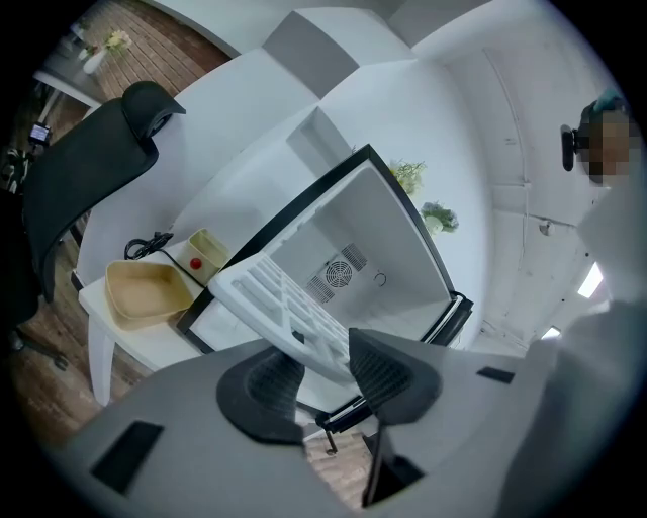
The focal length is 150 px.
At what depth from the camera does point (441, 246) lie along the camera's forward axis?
0.910 m

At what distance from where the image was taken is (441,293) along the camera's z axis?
307 millimetres

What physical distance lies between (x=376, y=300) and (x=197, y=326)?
47.3 centimetres

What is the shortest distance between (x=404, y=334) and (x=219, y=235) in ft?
2.509

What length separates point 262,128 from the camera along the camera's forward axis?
406 mm

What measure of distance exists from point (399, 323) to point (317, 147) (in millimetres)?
782

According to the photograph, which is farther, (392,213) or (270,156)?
(270,156)

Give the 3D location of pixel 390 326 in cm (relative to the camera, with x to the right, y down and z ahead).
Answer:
(17.9, 18.6, 36.8)

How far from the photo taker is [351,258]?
44.5 cm

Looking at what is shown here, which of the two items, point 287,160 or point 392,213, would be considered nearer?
point 392,213

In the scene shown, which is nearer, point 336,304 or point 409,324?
point 409,324

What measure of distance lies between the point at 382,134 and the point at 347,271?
0.645 meters

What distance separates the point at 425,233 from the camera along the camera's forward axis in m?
0.252

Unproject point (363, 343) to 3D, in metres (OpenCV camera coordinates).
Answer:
(0.026, 0.056, 0.089)

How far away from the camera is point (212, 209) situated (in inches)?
21.98

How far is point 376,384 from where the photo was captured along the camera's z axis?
75mm

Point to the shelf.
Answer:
(278, 298)

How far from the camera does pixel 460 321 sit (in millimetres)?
259
